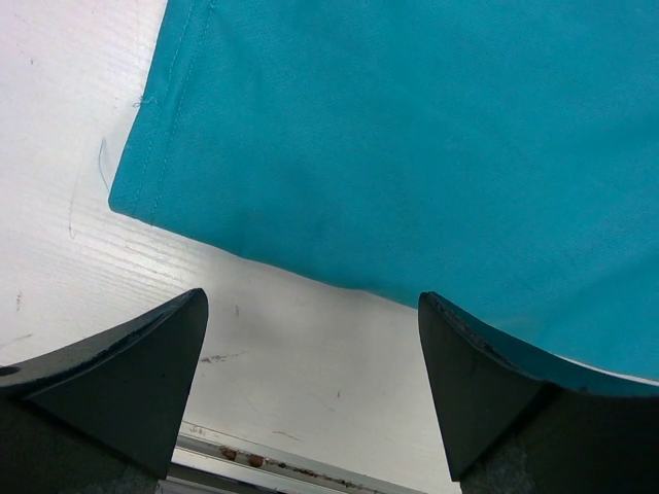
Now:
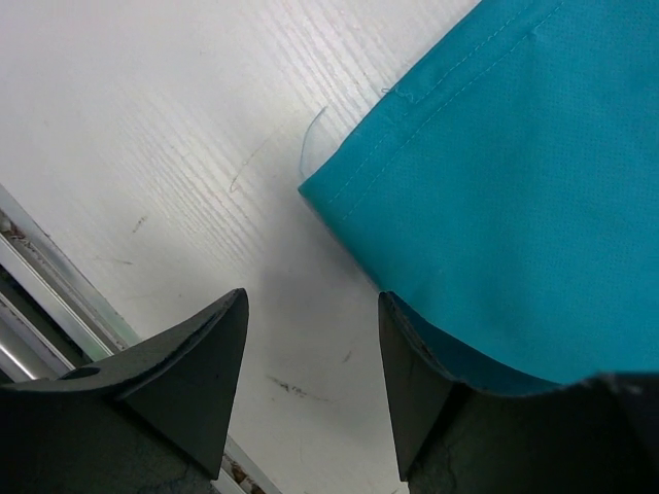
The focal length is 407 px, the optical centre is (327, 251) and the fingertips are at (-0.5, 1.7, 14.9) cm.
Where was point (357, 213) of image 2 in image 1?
[165, 202]
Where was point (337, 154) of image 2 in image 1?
[120, 169]
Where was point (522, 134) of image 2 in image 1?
[253, 80]
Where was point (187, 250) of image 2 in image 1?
[69, 300]
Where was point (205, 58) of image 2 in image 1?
out of view
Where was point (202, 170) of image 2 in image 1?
[42, 234]
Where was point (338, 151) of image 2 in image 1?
[119, 166]
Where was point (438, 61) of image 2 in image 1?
[162, 61]
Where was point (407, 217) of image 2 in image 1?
[206, 186]
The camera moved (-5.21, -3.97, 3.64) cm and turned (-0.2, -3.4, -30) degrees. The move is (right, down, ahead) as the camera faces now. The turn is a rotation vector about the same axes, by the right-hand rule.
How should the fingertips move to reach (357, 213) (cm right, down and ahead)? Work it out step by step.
In image 1: (165, 202)
Lens distortion: small
Without the rotation = (165, 202) rotated by (0.2, 3.4, 30) degrees = (237, 135)
Shift in x = 237 − 357 = -120 px
Pixels from centre = 237 − 327 = -90 px
Depth = (focal length × move right − pixels from centre × move ahead) ÷ shift = (407 × (-5.21) − (-90) × 3.64) ÷ (-120) = (-2120.47 − (-327.6)) ÷ (-120) = -1792.87 ÷ (-120) = 14.9 cm
Right of the camera = (x − centre x) × depth ÷ focal length = (357 − 327) × 14.9 ÷ 407 = 1.1 cm
Down from the camera = (y − centre y) × depth ÷ focal length = (213 − 251) × 14.9 ÷ 407 = -1.4 cm
Offset = (right, down, depth) − fingertips = (1.1, -1.4, 14.9) − (-0.5, 1.7, 14.9) = (1.6, -3.1, 0.0) cm
Between the fingers? no
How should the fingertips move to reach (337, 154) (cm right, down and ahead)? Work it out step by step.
In image 1: (120, 169)
Lens distortion: small
Without the rotation = (120, 169) rotated by (0.2, 3.4, 30) degrees = (215, 85)
Shift in x = 215 − 337 = -122 px
Pixels from centre = 215 − 327 = -112 px
Depth = (focal length × move right − pixels from centre × move ahead) ÷ shift = (407 × (-5.21) − (-112) × 3.64) ÷ (-122) = (-2120.47 − (-407.68)) ÷ (-122) = -1712.79 ÷ (-122) = 14.0 cm
Right of the camera = (x − centre x) × depth ÷ focal length = (337 − 327) × 14.0 ÷ 407 = 0.3 cm
Down from the camera = (y − centre y) × depth ÷ focal length = (154 − 251) × 14.0 ÷ 407 = -3.3 cm
Offset = (right, down, depth) − fingertips = (0.3, -3.3, 14.0) − (-0.5, 1.7, 14.9) = (0.8, -5.0, -0.9) cm
Between the fingers? no
